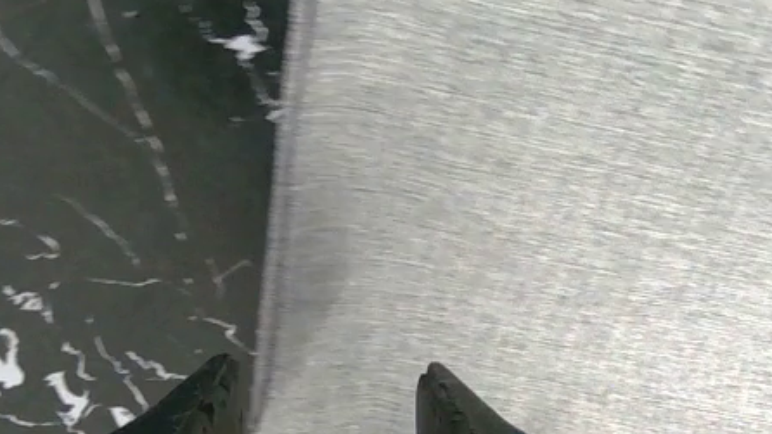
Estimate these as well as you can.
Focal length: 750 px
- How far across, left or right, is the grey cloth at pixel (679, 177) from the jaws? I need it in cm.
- right by 8.0 centimeters
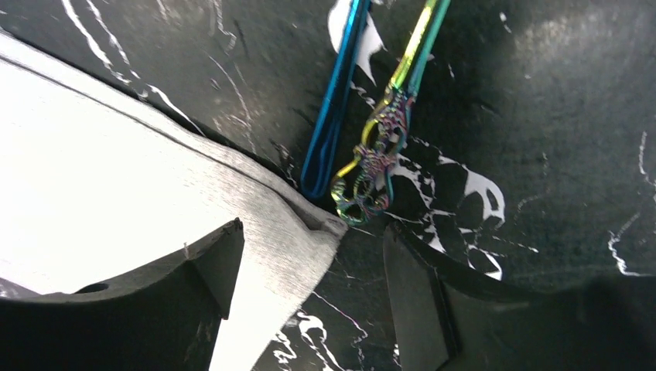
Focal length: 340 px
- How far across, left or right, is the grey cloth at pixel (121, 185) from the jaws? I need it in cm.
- left by 10.5 centimeters
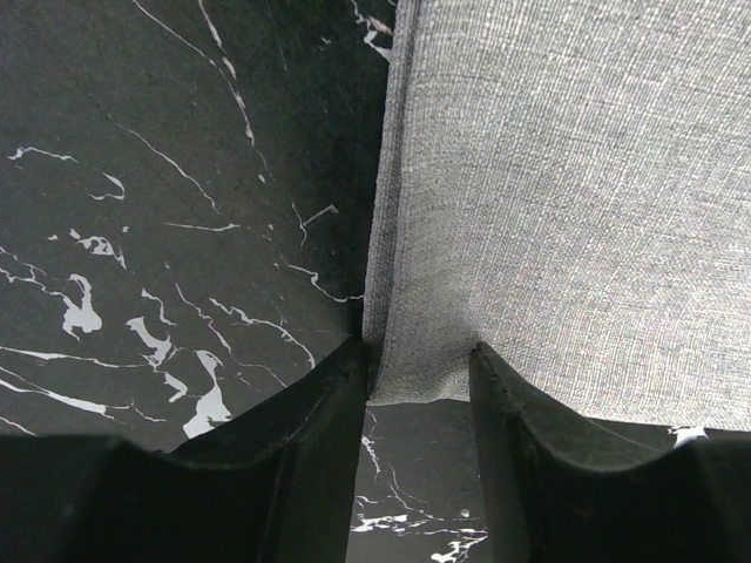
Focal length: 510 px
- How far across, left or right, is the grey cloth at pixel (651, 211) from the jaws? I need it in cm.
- right by 6.0 centimeters
